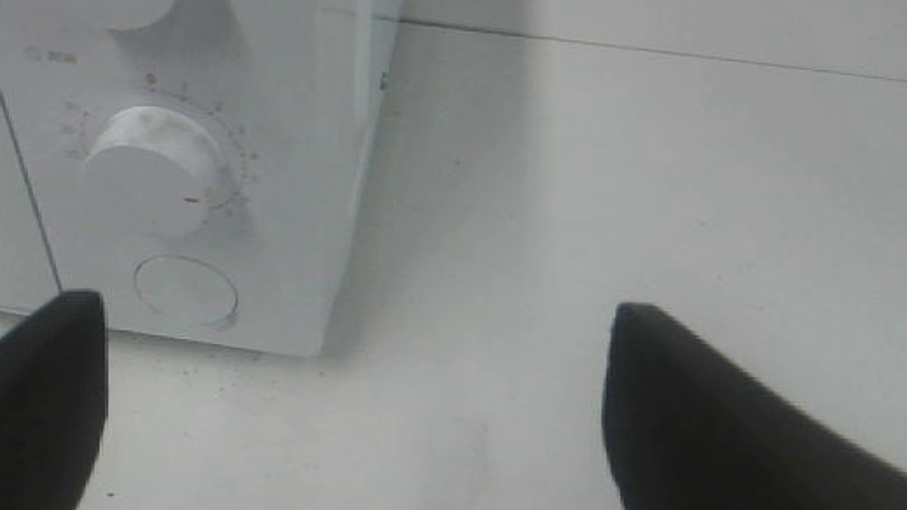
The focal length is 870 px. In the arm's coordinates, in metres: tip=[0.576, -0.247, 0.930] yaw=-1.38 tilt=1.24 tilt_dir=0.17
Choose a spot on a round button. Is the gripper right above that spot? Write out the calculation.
Round button: pixel (184, 287)
Spot straight below the gripper: below the image
Error right in the image: about -0.050 m
Error up in the image: about 0.117 m
Image right, in the arm's axes = (cos(yaw), sin(yaw)) = (cos(-1.38), sin(-1.38)) = (0.190, -0.982)
Image up, in the arm's axes = (-sin(yaw), cos(yaw)) = (0.982, 0.190)
Move = error right * image right + error up * image up = -0.050 * (0.190, -0.982) + 0.117 * (0.982, 0.190) = (0.105, 0.071) m
Goal = tip + move = (0.576, -0.247) + (0.105, 0.071) = (0.681, -0.176) m
Length of the move = sqrt(0.105^2 + 0.071^2) = 0.127 m
Lined up (within 0.02 m)? 0.127 >= 0.02, so no
